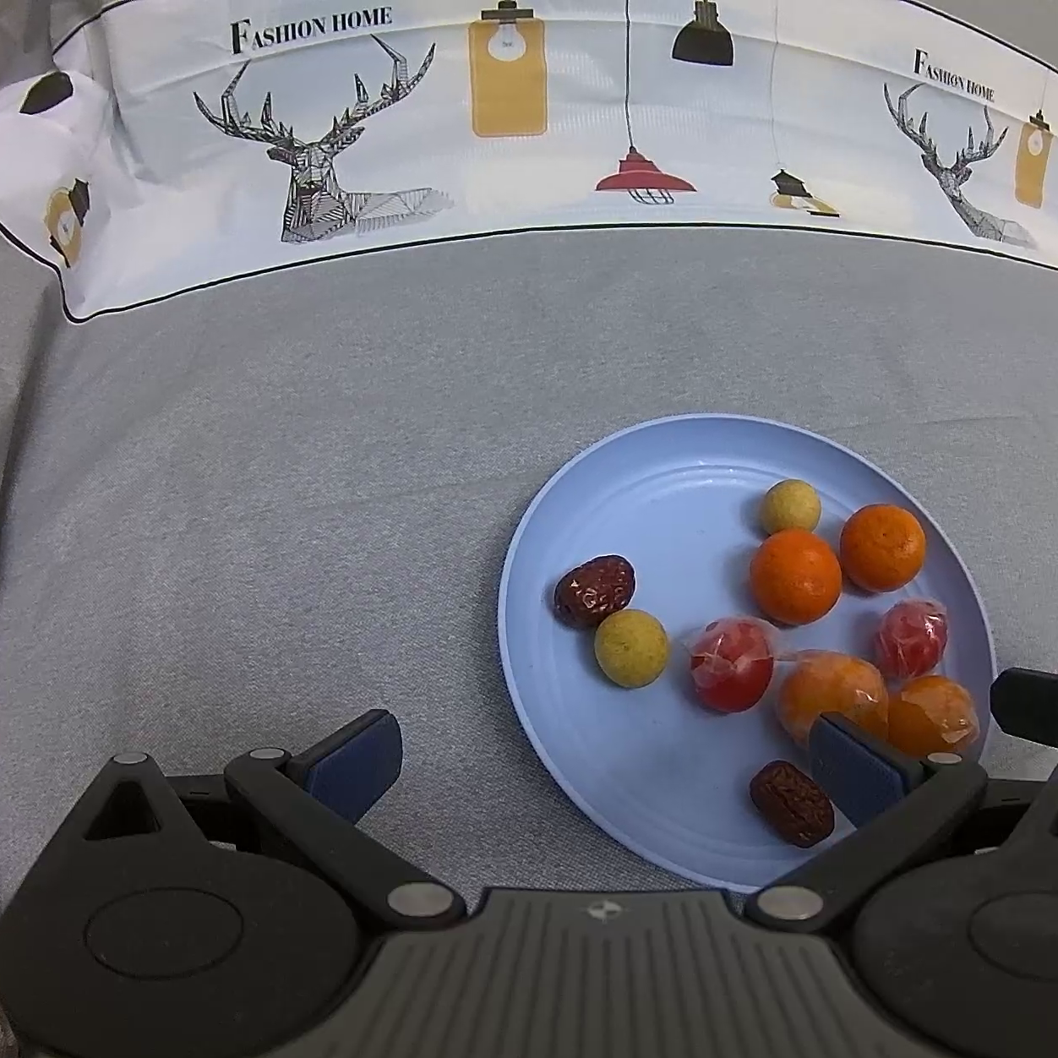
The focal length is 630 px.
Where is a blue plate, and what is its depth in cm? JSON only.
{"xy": [658, 768], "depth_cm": 21.1}
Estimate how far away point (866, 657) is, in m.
0.242
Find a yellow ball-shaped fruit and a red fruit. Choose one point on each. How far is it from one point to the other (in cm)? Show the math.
Yellow ball-shaped fruit: pixel (629, 639), depth ≈ 21.6 cm
Red fruit: pixel (733, 654), depth ≈ 21.4 cm
Offset across the image ≈ 3.6 cm
Depth offset = 21.6 − 21.4 = 0.2 cm
Distance = √(offset across the image² + depth offset²) = √(3.6² + 0.2²) = 3.6 cm
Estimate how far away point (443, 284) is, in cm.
34.3
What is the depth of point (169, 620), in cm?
21.5
